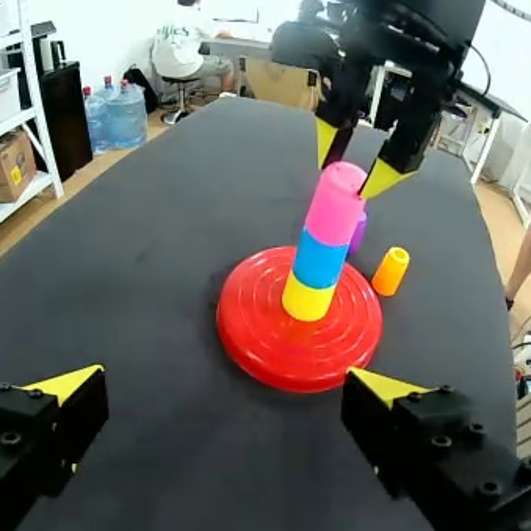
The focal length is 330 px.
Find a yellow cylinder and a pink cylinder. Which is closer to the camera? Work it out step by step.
Yellow cylinder: pixel (304, 303), depth ≈ 28.7 cm
Pink cylinder: pixel (335, 209), depth ≈ 22.0 cm
Comparison: 22.0 < 28.7
Closer to the camera: pink cylinder
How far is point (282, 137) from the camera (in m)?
0.663
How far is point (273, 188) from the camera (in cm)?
51.1
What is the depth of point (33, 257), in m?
0.378
